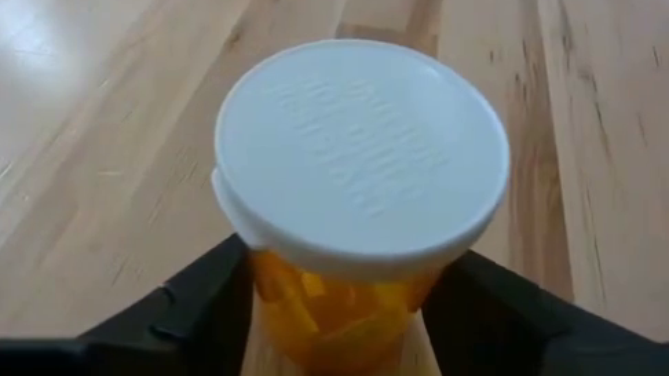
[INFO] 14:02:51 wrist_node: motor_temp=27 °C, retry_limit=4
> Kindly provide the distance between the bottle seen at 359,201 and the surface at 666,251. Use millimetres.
about 119 mm
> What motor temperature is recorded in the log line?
27 °C
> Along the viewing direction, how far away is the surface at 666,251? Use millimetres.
about 136 mm
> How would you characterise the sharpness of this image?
The image is somewhat soft and blurry, so fine details are difficult to make out.
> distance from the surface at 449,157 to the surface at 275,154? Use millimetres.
about 25 mm
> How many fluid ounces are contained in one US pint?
One US pint contains 16 US fluid ounces.
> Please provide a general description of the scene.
A translucent orange container with a white lid stands between two dark gripper fingers. Beneath it is a light wooden surface with visible grain and some darker streaks.
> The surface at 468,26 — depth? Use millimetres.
about 198 mm
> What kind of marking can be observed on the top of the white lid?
The lid bears several lines of faint raised lettering.
